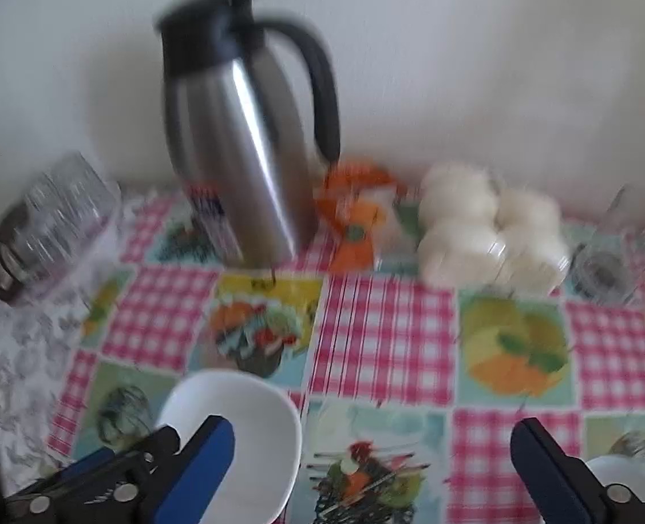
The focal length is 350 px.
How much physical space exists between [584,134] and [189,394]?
0.497 meters

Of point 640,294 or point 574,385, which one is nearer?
point 574,385

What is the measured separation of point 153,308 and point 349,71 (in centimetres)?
33.9

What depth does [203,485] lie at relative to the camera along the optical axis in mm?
78

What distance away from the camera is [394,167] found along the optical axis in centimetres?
44.2

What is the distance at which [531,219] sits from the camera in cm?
28.4

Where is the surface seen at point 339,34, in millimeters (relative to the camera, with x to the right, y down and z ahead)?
(8, -249, 324)

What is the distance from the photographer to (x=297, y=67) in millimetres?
363

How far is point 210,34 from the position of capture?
207mm

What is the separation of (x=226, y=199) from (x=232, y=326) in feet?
0.396

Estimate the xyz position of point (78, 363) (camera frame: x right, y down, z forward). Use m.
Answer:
(-0.291, 0.102, 0.327)

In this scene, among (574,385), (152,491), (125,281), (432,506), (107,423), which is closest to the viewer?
(152,491)

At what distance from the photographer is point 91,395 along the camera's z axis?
301 millimetres

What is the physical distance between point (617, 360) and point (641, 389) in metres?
0.042

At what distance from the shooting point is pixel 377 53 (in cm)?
33.4

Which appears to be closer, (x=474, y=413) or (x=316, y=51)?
(x=316, y=51)

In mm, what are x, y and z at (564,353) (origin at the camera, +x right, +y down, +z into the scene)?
(225, 79, 263)

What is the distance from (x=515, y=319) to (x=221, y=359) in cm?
28.1

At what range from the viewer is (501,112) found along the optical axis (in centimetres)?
34.6

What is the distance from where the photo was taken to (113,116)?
0.443 meters

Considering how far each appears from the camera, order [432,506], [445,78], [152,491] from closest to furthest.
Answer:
[152,491] → [432,506] → [445,78]

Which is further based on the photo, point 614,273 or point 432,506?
point 614,273

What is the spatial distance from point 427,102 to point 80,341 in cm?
49.3
